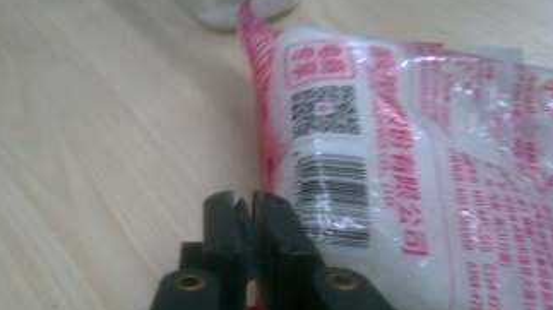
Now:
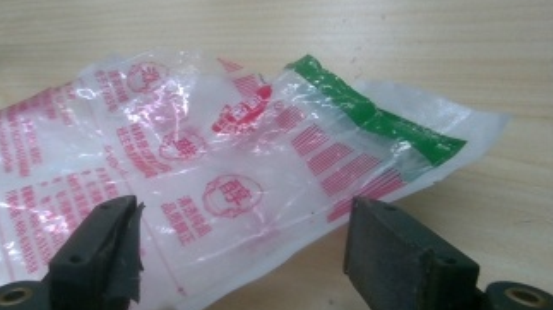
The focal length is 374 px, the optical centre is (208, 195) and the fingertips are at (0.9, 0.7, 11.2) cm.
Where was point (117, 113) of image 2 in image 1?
[520, 120]
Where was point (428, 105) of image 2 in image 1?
out of view
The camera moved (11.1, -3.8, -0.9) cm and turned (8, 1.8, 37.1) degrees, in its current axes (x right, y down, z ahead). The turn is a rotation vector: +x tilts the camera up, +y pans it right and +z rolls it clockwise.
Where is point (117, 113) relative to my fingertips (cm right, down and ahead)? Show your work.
Match in image 1: (520, 120)
Lens distortion: small
Without the rotation = (520, 120) rotated by (-8, -1.8, -37.1) degrees = (402, 15)
Disparity in x = 402 − 117 = 285 px
Pixels from centre = 402 − 208 = 194 px
Depth = (focal length × move right − pixels from centre × move ahead) ÷ disparity = (374 × 11.1 − 194 × (-0.9)) ÷ 285 = (4151.4 − (-174.6)) ÷ 285 = 4326 ÷ 285 = 15.2 cm
Right of the camera = (x − centre x) × depth ÷ focal length = (117 − 208) × 15.2 ÷ 374 = -3.7 cm
Down from the camera = (y − centre y) × depth ÷ focal length = (113 − 195) × 15.2 ÷ 374 = -3.3 cm
From the fingertips = (right, down, depth) − fingertips = (-3.7, -3.3, 15.2) − (0.9, 0.7, 11.2) = (-4.6, -4.0, 4.0) cm
If I closed now, would that point be between the fingertips? no
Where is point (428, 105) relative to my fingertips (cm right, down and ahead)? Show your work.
Match in image 1: out of view, so can't triangulate
Estimated depth ≈ 12.1 cm
Right of the camera = (x − centre x) × depth ÷ focal length = (428 − 208) × 12.1 ÷ 374 = 7.1 cm
Down from the camera = (y − centre y) × depth ÷ focal length = (105 − 195) × 12.1 ÷ 374 = -2.9 cm
From the fingertips = (right, down, depth) − fingertips = (7.1, -2.9, 12.1) − (0.9, 0.7, 11.2) = (6.2, -3.6, 0.9) cm
If I closed now, would that point be between the fingertips? no
